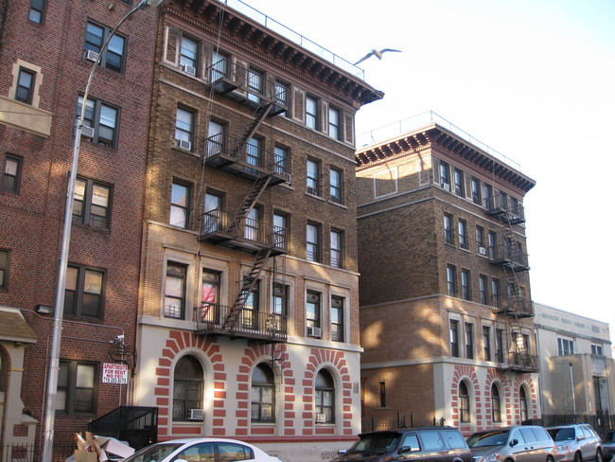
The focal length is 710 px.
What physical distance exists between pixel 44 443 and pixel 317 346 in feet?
58.6

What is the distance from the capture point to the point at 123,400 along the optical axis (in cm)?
2530

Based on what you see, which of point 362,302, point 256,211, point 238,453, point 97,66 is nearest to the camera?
point 238,453

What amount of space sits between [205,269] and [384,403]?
18708 mm

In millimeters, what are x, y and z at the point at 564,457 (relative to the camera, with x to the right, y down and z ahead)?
(9397, 8290, 25969)

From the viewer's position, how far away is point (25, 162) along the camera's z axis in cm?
2412

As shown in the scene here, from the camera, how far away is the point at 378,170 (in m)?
48.1

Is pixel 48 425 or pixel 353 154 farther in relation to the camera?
pixel 353 154

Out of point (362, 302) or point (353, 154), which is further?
point (362, 302)

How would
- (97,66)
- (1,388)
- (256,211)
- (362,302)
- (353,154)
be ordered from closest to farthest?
(1,388) < (97,66) < (256,211) < (353,154) < (362,302)

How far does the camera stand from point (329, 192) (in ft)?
119

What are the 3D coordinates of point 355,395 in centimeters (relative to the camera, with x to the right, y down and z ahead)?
(236, 809, 3500)

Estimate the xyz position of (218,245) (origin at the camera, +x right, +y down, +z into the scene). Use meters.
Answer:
(-3.77, 0.62, 29.95)

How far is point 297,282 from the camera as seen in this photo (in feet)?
108

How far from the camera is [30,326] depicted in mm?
23125

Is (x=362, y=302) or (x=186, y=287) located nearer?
(x=186, y=287)

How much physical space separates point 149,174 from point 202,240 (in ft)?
11.5

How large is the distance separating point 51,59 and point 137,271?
832 cm

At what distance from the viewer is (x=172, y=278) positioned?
92.9ft

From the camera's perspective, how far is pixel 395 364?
4316cm

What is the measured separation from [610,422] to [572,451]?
3299 centimetres

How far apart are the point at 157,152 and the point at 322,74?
1176 centimetres

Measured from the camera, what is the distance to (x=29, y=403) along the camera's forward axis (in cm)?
2258
